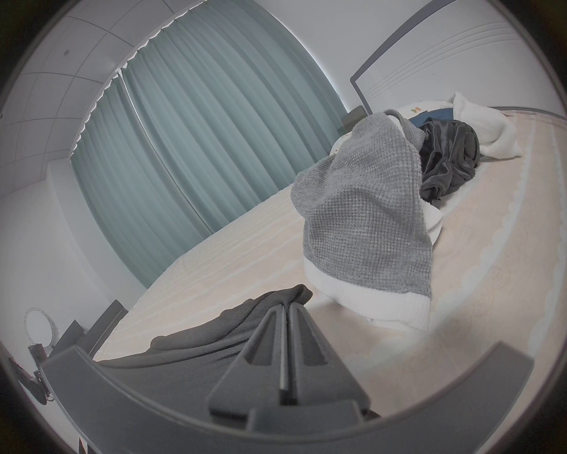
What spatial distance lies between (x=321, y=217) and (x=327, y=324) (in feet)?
0.310

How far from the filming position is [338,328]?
10.7cm

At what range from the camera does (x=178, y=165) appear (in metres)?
1.229

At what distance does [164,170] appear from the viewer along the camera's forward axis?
4.060 ft

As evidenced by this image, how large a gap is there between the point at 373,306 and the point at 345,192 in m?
0.090

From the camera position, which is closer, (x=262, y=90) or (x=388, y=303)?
(x=388, y=303)

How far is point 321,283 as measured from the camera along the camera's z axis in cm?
14.3

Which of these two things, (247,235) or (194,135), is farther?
(194,135)

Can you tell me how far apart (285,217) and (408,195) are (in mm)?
357

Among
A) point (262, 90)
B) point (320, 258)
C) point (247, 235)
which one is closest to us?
point (320, 258)

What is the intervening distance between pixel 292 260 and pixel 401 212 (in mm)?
167

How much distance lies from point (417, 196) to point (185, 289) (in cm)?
52.4

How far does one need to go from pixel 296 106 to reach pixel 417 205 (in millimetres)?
1471

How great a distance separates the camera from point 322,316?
125mm

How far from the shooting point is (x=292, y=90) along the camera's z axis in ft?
3.497

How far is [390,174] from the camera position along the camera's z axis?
9.1 cm

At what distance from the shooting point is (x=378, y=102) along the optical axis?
750mm

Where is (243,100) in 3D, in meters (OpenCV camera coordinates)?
(-0.345, -1.090, 1.070)

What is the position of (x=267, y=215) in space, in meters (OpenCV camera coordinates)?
(-0.060, -0.044, 0.581)

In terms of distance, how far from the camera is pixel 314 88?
106.6 cm

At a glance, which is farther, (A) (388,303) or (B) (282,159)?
(B) (282,159)

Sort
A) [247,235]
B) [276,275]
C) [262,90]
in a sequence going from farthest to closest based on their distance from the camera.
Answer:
[262,90]
[247,235]
[276,275]

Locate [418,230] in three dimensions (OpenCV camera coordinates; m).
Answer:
(0.099, 0.003, 0.089)
